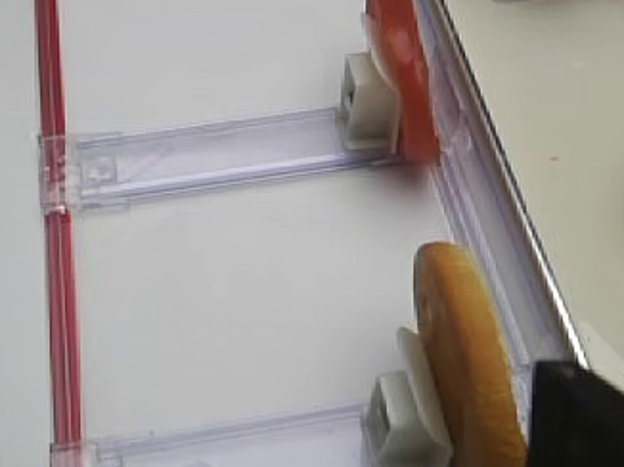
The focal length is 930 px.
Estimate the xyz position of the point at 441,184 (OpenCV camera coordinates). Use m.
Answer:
(0.055, -0.021, 0.402)

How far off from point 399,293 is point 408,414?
3.23 inches

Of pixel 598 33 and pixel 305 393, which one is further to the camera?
pixel 598 33

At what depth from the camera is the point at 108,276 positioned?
1.228 feet

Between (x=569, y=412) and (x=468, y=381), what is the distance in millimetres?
165

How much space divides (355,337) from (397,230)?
53 millimetres

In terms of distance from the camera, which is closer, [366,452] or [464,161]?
[366,452]

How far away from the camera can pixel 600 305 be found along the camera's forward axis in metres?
0.374

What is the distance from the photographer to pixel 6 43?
44.1 cm

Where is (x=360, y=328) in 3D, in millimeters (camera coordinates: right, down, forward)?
(19, 37, 365)

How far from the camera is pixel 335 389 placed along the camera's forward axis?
1.153 feet

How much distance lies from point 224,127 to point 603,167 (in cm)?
16.4

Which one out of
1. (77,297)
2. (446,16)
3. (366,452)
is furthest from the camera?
(446,16)

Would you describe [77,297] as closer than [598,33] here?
Yes

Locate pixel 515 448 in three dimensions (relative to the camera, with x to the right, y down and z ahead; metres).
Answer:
(0.056, 0.059, 0.265)

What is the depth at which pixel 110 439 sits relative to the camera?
0.338 metres

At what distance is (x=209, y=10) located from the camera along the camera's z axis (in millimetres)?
457

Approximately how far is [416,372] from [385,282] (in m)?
0.078

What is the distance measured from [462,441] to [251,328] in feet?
0.358

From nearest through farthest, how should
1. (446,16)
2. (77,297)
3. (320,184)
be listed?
(77,297) → (320,184) → (446,16)

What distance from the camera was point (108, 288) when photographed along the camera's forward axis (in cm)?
37.2

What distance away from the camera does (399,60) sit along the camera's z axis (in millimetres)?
364

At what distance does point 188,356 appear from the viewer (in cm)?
35.7
